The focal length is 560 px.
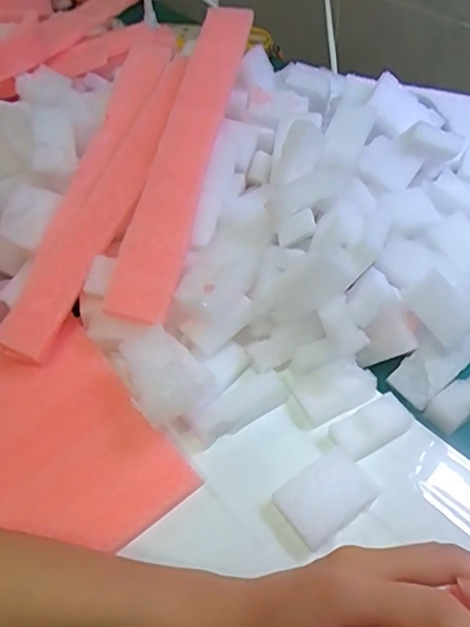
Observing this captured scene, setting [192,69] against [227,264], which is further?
[192,69]

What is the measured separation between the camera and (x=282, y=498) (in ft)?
1.045

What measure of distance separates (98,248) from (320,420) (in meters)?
0.199

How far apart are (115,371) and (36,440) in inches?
2.65

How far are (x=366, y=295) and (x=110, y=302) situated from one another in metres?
0.169

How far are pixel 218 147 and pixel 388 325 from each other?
0.190 meters

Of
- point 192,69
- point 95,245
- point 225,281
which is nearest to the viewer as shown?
point 225,281

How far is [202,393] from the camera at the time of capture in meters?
0.362

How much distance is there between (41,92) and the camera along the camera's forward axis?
49.4cm

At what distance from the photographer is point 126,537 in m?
0.314

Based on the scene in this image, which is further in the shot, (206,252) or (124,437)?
(206,252)

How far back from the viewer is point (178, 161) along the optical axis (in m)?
0.425

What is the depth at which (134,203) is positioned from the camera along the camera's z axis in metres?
0.412

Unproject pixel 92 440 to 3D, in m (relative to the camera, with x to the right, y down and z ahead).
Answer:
(-0.089, 0.080, 0.352)

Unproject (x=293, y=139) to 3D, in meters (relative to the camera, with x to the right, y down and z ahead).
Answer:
(0.043, -0.128, 0.415)

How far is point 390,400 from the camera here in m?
0.353

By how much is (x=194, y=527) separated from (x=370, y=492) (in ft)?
0.345

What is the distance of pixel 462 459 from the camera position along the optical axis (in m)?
0.338

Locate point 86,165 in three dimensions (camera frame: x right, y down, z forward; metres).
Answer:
(-0.116, -0.115, 0.441)

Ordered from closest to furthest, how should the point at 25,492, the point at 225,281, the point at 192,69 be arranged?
the point at 25,492
the point at 225,281
the point at 192,69

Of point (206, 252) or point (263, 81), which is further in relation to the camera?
point (263, 81)

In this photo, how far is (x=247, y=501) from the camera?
335mm

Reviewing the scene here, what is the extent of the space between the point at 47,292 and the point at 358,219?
22.2cm
